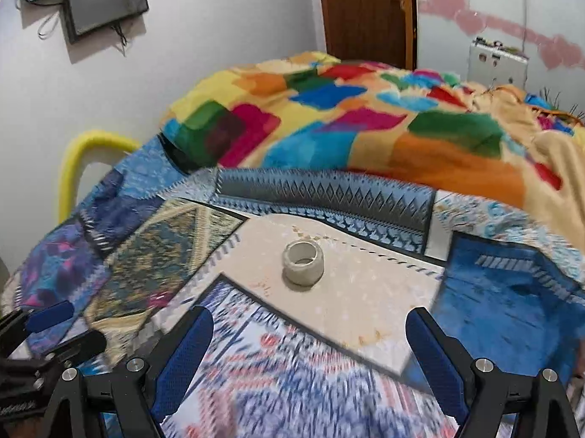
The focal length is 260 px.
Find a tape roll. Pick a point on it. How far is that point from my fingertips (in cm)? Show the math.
Where the fingertips would meet: pixel (308, 313), depth ≈ 12.9 cm
Tape roll: pixel (302, 256), depth ≈ 23.7 cm
Ahead = object depth − fingertip depth = 23.7 − 12.9 = 10.8 cm
Right of the fingertips ≈ -0.5 cm
Down from the fingertips ≈ -2.3 cm
Straight-line distance = √(ahead² + right² + down²) = √(10.8² + (-0.5)² + (-2.3)²) = 11.1 cm
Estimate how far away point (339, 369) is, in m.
0.180
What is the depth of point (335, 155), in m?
0.336
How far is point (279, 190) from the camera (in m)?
0.393
